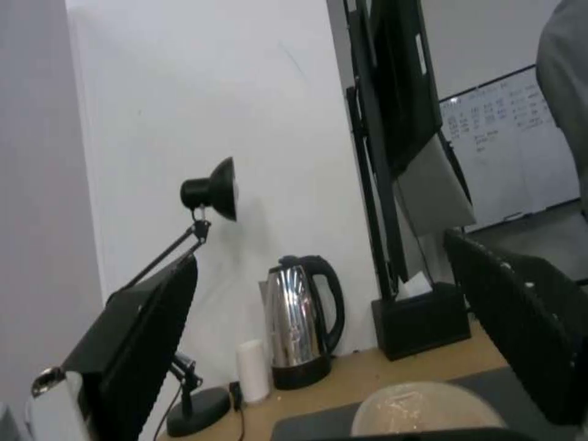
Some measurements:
Input: Can you tell if the point at <538, 170> is closer to the camera than the point at <305, 366>? Answer yes or no.
Output: no
Input: Report the point-to-point distance between the point at <74, 95> and the point at <105, 140>. Round it. Reply in plain English.
Output: 15 centimeters or so.
Input: How far does the camera sit from the point at <59, 328>? Round it. Reply in plain English.
Output: I'd say 79 centimeters.
Input: farther from camera: the point at <82, 147> than the point at <487, 159>? Answer yes or no.
Output: no
Input: Checking: how far is the point at <74, 95> from my camera right now? Round it. Reply in plain English.
Output: Looks like 96 centimeters.
